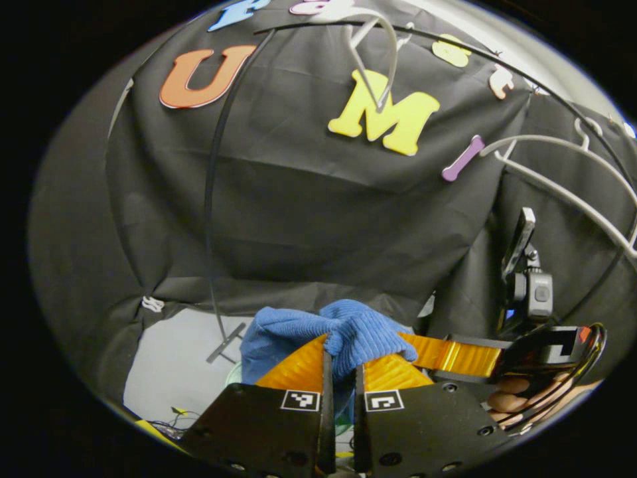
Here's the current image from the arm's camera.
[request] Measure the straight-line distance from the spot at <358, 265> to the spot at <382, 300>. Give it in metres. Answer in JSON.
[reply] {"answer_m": 0.34}
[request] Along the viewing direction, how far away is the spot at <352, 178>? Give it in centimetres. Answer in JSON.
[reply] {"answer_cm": 58}
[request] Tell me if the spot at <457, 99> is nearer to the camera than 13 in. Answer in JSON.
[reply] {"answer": false}
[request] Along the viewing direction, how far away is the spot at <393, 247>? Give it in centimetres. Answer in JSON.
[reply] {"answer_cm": 79}
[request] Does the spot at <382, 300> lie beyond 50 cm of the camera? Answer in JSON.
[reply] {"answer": true}
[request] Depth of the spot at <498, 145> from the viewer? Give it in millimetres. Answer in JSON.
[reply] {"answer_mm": 537}
